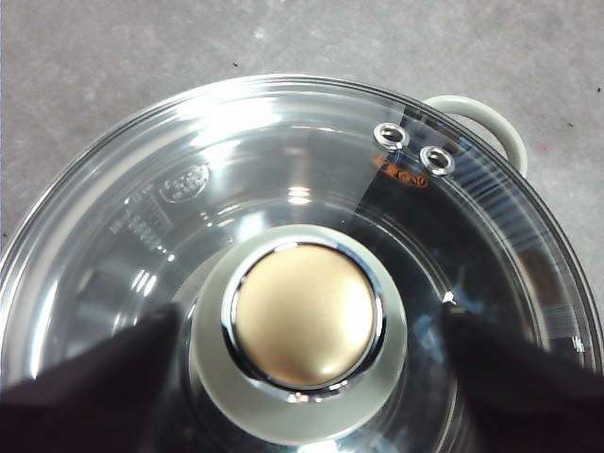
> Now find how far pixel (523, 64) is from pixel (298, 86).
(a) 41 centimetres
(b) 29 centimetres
b
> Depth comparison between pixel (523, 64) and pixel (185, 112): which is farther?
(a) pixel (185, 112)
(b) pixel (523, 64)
b
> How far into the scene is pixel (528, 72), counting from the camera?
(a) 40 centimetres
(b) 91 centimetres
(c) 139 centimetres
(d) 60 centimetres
a
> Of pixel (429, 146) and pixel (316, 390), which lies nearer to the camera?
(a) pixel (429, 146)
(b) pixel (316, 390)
b
